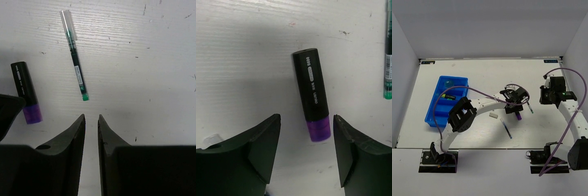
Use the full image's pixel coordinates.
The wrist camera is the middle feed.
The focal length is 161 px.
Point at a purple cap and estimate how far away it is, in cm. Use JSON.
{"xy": [319, 129], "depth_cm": 18.2}
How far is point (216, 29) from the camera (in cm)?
12.5
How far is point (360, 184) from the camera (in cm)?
6.8
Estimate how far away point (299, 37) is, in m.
0.15
